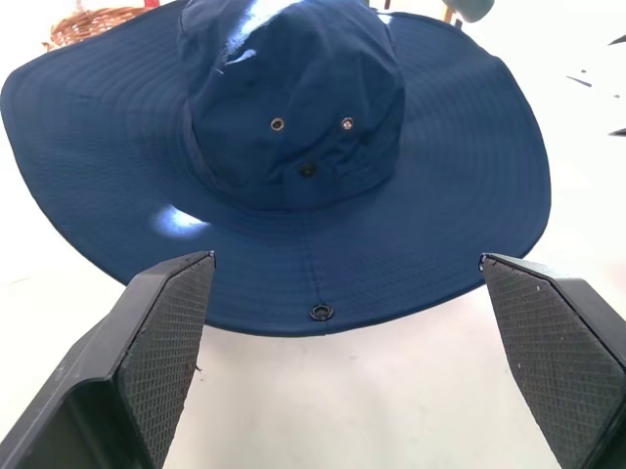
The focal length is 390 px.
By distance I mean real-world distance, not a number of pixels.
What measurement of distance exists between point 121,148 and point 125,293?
0.423ft

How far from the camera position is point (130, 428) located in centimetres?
6.1

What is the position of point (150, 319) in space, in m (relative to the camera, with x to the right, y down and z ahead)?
(-0.028, 0.014, 0.066)

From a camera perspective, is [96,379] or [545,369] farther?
[545,369]

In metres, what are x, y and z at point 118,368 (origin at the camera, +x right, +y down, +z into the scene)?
(-0.029, 0.020, 0.058)

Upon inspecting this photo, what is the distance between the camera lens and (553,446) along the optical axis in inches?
2.89

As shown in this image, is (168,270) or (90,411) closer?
(90,411)

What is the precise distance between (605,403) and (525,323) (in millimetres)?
24

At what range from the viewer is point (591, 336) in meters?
0.064

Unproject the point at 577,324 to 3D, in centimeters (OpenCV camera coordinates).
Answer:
(4.7, 1.6, 6.7)

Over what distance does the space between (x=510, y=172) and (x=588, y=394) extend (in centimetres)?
15.5

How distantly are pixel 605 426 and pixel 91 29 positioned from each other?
682mm

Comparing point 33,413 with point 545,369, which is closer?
point 33,413

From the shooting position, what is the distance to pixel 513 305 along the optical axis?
3.53 inches

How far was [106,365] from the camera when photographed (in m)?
0.057

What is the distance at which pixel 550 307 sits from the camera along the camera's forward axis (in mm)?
75

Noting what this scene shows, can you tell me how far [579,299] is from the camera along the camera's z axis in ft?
0.234

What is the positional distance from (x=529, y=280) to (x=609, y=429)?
3.0 cm

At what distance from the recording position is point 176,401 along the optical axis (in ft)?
0.250

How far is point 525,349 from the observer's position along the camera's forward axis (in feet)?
0.276
